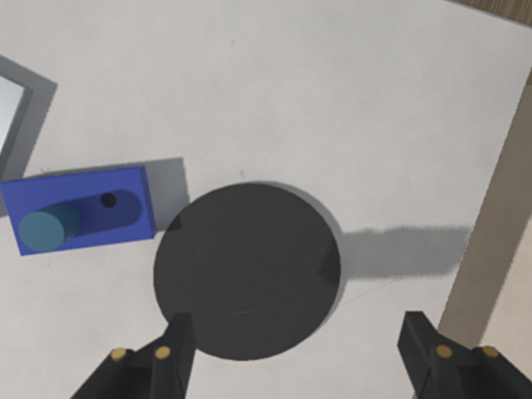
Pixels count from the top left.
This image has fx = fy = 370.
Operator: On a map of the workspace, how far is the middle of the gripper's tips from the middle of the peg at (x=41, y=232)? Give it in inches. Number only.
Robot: 4
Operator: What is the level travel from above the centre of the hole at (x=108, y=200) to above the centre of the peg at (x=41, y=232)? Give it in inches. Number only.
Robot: 1
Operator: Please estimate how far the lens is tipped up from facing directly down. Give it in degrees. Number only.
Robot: 13
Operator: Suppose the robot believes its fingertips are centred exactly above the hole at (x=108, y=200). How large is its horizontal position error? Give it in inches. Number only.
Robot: 4
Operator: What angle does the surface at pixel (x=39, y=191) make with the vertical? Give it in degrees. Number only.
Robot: 90
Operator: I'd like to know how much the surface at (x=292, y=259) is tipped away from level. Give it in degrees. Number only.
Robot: 0
